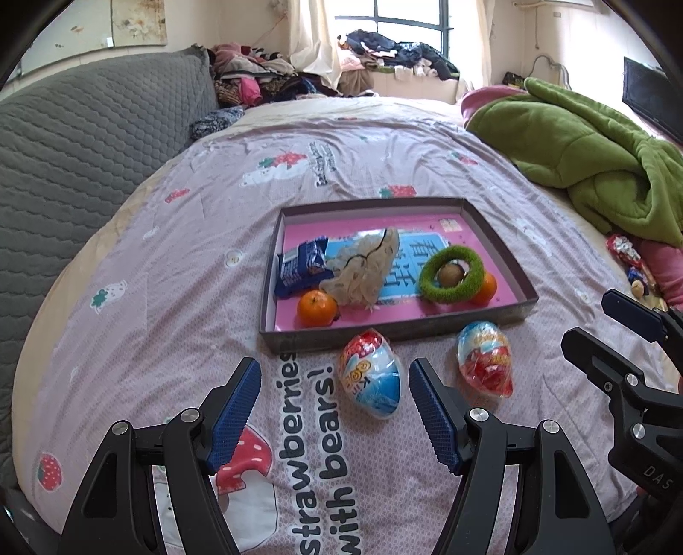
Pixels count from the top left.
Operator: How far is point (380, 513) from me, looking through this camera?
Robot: Roughly 0.148 m
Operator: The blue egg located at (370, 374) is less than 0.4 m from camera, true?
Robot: Yes
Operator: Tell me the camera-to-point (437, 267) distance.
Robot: Roughly 0.284 m
